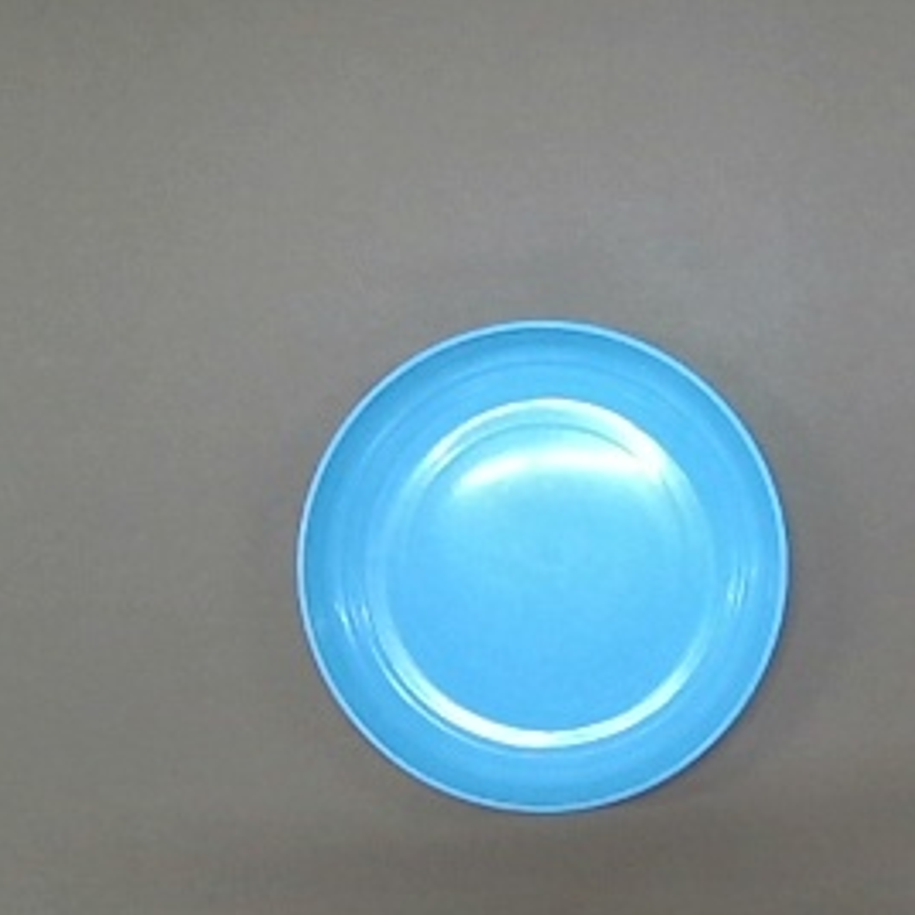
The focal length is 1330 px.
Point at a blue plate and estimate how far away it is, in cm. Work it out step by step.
Position in the image: (541, 517)
Endpoints: (544, 322), (544, 810)
Size in the image = 810 - 322 = 488 px
Actual size ~ 19.9 cm
Depth = focal length * actual size / size in the image = 1330 * 19.9 / 488 = 54.2 cm
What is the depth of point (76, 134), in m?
0.57
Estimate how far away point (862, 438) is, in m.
0.55
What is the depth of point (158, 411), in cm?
56.5
